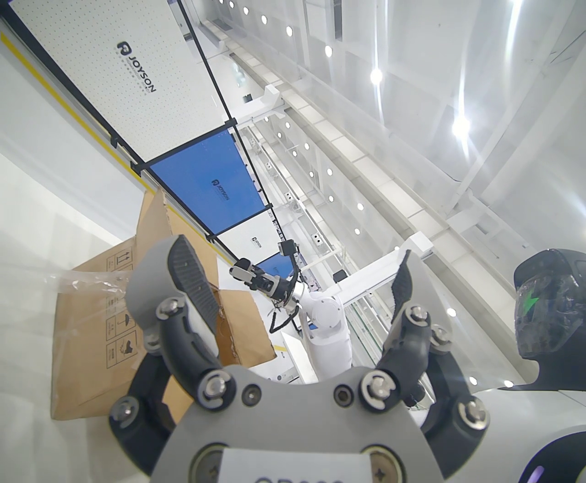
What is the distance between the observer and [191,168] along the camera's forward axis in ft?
8.452

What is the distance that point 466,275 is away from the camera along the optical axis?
5973 millimetres

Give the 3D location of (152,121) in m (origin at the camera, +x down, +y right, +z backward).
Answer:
(-1.155, -1.409, -2.021)

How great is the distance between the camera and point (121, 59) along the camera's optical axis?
1584mm

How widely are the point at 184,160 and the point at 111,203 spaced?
1067mm

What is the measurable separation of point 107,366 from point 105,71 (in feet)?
7.861

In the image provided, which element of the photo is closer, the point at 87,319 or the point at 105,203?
the point at 87,319

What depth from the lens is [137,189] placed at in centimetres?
210.6

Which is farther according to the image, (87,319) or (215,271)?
(215,271)

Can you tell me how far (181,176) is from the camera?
258.2 cm

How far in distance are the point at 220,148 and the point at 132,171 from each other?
3.143ft

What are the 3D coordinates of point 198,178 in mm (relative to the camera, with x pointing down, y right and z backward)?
(-796, -1255, -2702)

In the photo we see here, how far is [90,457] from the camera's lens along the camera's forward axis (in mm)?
266

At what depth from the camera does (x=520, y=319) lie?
397 millimetres

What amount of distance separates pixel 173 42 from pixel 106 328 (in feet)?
7.699

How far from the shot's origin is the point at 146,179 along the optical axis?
2415 millimetres

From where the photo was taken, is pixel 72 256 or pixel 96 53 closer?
pixel 72 256
